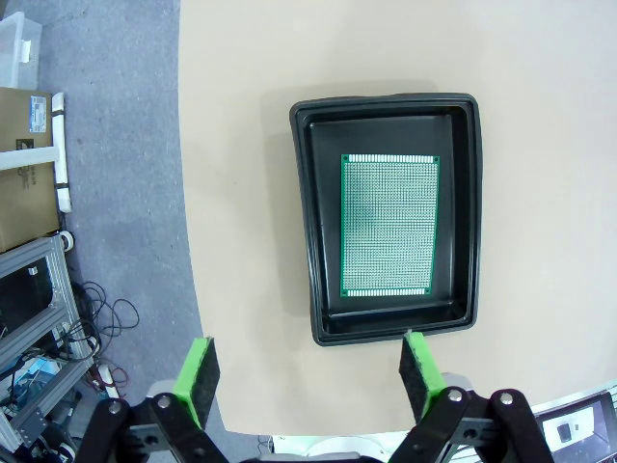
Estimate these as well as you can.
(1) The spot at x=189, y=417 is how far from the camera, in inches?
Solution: about 3.3 inches
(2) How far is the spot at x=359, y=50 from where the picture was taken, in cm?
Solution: about 24.3 centimeters
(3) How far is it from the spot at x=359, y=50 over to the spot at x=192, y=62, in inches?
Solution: about 5.3 inches
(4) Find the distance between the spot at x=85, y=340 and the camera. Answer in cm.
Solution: about 122.0 centimeters
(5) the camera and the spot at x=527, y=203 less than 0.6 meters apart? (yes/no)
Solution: yes
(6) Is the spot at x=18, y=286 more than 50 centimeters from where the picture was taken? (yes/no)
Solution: yes
